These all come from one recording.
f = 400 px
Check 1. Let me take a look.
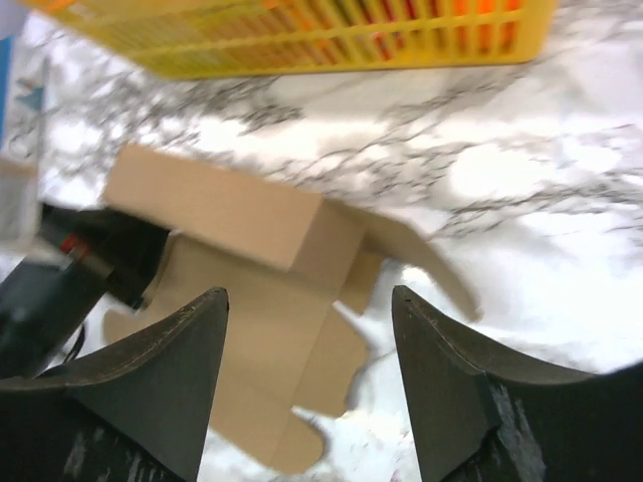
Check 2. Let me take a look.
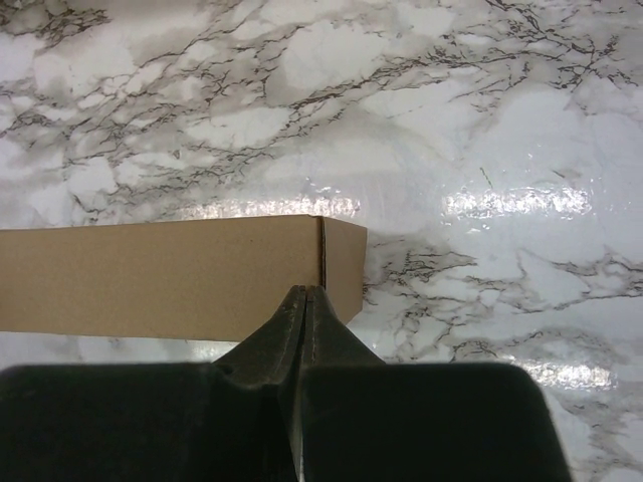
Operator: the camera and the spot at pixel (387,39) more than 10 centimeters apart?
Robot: Yep
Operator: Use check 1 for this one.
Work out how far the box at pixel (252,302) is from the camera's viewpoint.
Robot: 34.4 centimeters
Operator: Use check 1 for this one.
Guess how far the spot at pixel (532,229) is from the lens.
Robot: 26.5 centimeters
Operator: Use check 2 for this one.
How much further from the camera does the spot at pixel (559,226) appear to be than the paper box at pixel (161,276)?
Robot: 4.5 centimeters
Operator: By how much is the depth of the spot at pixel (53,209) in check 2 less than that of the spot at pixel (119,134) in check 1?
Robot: 16.0 centimeters
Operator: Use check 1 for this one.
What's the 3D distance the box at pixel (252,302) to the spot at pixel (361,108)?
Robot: 19.1 centimeters
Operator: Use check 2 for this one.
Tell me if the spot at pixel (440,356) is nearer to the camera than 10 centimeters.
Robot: Nope
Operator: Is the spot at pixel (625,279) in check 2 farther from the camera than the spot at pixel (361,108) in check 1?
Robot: Nope
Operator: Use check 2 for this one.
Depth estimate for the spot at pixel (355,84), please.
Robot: 24.2 centimeters
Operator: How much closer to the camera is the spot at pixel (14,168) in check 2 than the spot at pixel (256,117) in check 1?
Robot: 6.8 centimeters
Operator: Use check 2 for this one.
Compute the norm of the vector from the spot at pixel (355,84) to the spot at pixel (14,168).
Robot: 27.8 centimeters
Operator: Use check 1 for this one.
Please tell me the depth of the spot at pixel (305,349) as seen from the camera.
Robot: 31.5 centimeters
